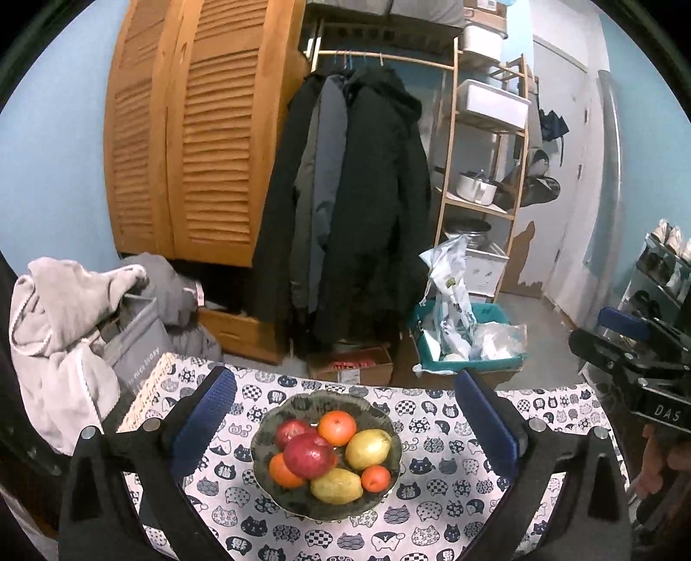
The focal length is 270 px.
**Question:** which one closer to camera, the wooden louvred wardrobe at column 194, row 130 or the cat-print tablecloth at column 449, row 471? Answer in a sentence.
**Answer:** Of the wooden louvred wardrobe at column 194, row 130 and the cat-print tablecloth at column 449, row 471, nearest the camera position is the cat-print tablecloth.

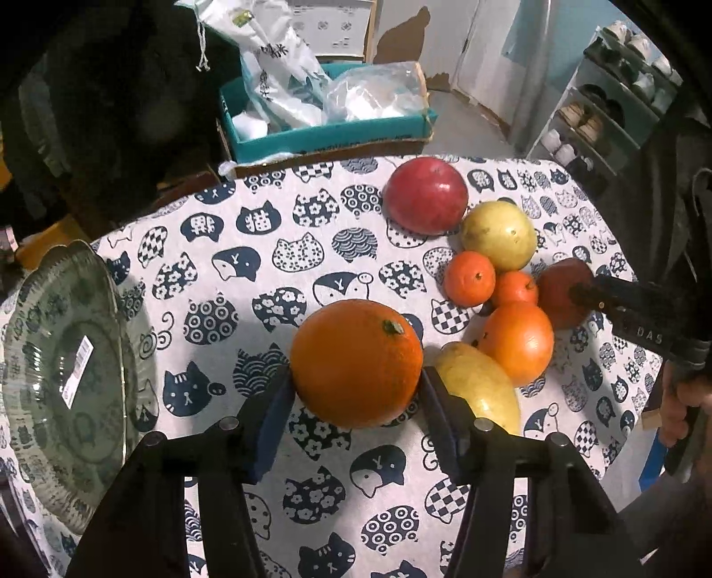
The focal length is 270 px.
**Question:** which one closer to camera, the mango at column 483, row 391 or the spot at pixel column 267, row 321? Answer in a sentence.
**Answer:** Of the mango at column 483, row 391 and the spot at pixel column 267, row 321, nearest the camera position is the mango at column 483, row 391.

